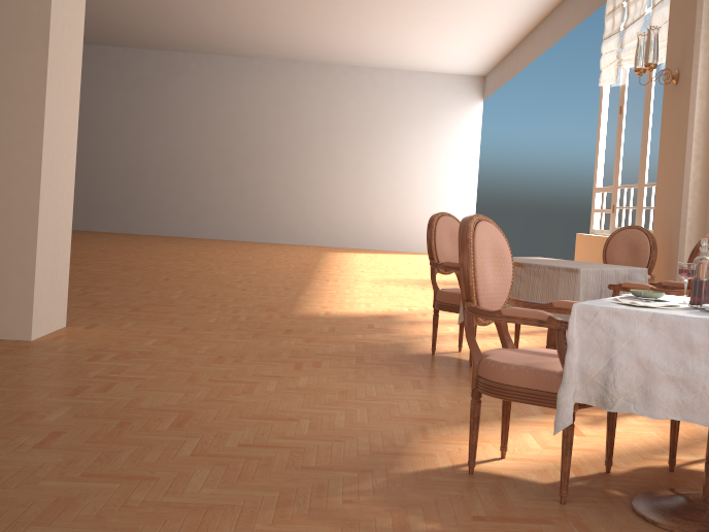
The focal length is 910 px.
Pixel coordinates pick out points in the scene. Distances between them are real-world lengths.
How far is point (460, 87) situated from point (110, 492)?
1797cm

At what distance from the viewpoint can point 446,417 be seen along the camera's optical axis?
13.7 ft

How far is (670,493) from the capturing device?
3061 mm

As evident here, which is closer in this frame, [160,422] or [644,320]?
[644,320]

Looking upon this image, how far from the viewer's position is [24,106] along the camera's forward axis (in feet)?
18.0

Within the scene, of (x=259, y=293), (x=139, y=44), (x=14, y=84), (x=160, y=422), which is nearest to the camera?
(x=160, y=422)

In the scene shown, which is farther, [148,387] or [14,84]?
[14,84]

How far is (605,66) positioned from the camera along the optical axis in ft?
31.2

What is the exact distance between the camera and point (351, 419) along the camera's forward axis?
4035 millimetres

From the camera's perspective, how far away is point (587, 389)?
2768 mm

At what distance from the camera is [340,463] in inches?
131

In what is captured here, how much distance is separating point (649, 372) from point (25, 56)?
4267 mm

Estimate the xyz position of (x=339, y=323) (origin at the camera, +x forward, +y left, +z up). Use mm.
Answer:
(7262, 114, -450)

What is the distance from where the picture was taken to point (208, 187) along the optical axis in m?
20.1

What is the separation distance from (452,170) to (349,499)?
57.5 ft

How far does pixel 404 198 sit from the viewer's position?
2013 centimetres

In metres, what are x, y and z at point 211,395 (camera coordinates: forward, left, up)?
(4.36, 0.66, -0.60)

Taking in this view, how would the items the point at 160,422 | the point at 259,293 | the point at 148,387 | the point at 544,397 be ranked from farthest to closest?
the point at 259,293
the point at 148,387
the point at 160,422
the point at 544,397

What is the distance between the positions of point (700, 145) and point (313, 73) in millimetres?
14957

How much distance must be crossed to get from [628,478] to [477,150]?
17167 millimetres

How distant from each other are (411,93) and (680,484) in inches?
682

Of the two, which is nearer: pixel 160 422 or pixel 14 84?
pixel 160 422

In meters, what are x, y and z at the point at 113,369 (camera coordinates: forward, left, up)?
(4.85, 1.24, -0.53)
